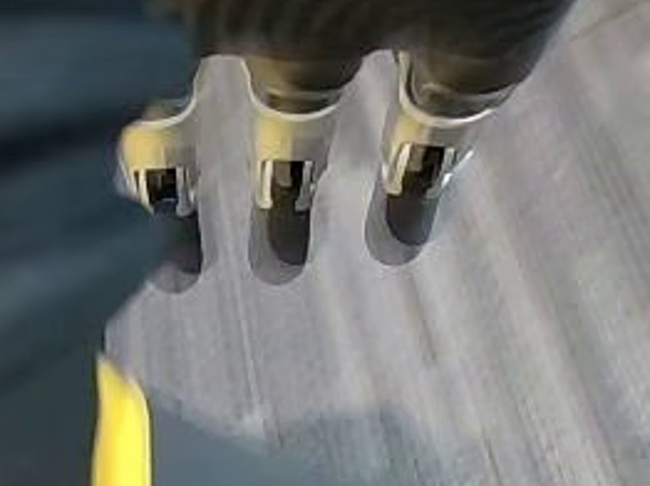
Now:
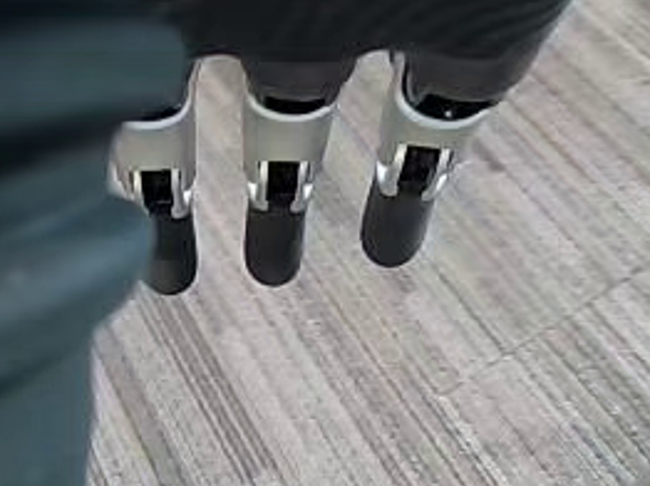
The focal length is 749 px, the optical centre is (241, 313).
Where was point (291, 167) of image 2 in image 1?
on the gripper
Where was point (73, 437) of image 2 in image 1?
on the gripper
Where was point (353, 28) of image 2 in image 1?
on the gripper
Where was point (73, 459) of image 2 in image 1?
on the gripper
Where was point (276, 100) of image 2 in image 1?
on the gripper
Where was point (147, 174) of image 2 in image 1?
on the gripper
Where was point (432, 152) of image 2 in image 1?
on the gripper
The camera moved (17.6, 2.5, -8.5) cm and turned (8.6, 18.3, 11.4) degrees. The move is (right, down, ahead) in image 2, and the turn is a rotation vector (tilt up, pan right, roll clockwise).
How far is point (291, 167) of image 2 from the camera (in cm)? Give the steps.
In image 1: it moves with the camera, so can't triangulate
Depth by eye ≈ 14.7 cm
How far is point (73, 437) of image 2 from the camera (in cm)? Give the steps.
In image 1: it moves with the camera, so can't triangulate
Depth by eye ≈ 6.5 cm
